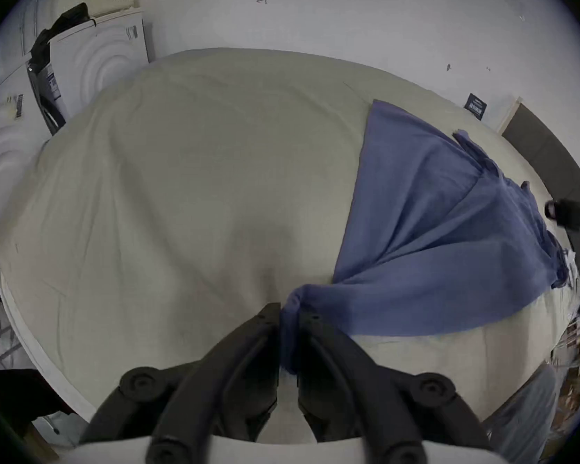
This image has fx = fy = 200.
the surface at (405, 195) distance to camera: 18 centimeters
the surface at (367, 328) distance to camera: 13 centimeters
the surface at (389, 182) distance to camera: 19 centimeters
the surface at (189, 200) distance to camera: 15 centimeters
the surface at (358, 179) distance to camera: 19 centimeters
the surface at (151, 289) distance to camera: 11 centimeters
